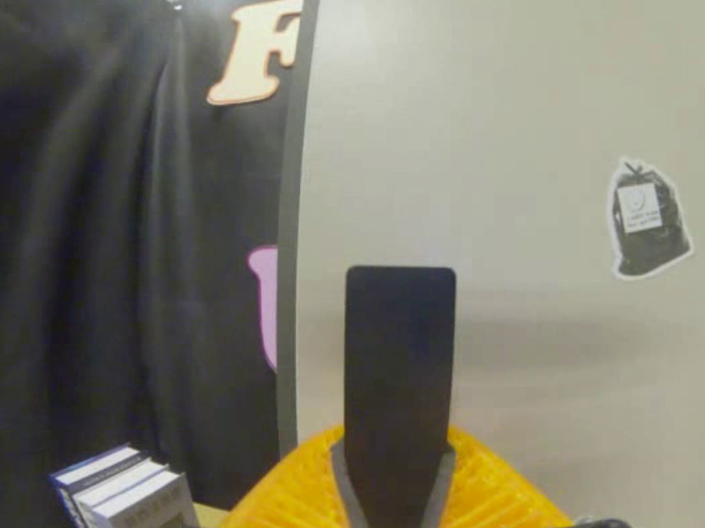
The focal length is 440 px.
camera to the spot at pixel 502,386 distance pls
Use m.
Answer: 0.147 m
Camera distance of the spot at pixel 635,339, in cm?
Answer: 13.9 cm
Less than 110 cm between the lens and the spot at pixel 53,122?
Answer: yes
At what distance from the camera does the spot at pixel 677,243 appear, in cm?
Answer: 13.7 cm
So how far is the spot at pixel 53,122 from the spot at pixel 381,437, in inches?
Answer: 30.8 in
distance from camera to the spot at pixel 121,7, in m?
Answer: 0.663 m
